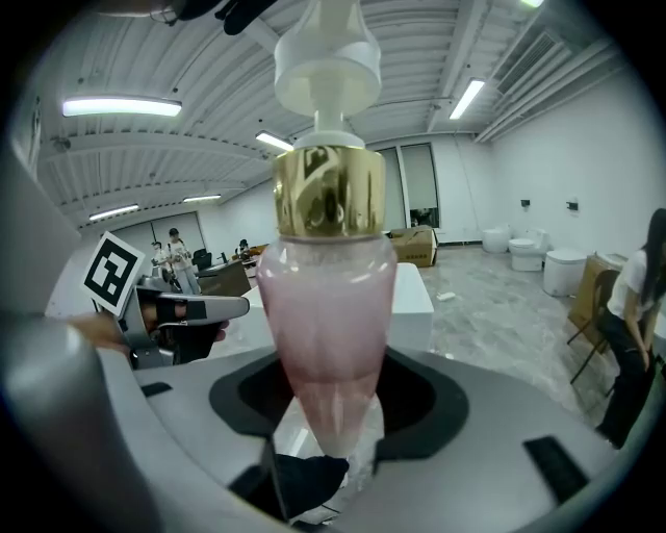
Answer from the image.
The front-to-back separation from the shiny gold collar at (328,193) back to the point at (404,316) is 0.694 m.
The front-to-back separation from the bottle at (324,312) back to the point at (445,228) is 3.410 m.
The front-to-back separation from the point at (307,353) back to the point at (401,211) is 3.789 m.
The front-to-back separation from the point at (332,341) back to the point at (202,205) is 4.919 m.
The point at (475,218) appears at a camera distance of 3.053 m.
